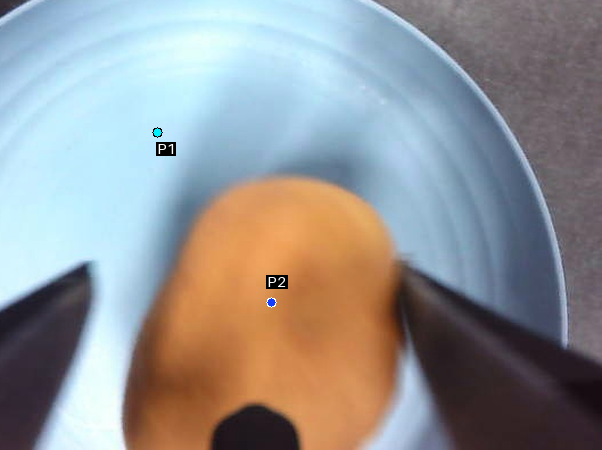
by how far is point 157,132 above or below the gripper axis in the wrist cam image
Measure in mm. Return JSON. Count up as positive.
{"up_mm": 25}
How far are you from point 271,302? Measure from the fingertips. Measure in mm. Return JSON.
{"estimate_mm": 27}
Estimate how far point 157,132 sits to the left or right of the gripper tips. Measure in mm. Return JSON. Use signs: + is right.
{"right_mm": -29}
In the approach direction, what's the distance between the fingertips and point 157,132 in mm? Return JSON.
{"estimate_mm": 46}
